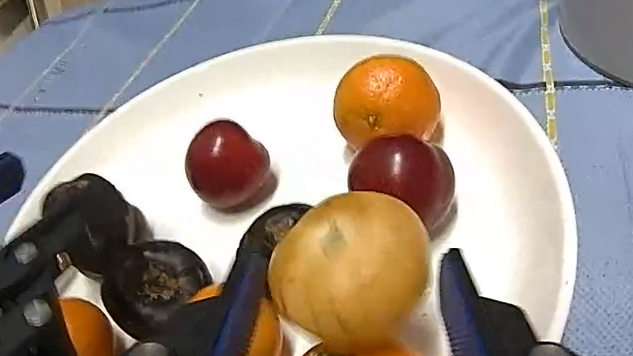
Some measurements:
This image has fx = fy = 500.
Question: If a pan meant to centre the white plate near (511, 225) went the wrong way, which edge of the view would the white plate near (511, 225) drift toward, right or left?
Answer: Right

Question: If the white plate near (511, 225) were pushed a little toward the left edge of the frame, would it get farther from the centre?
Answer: No

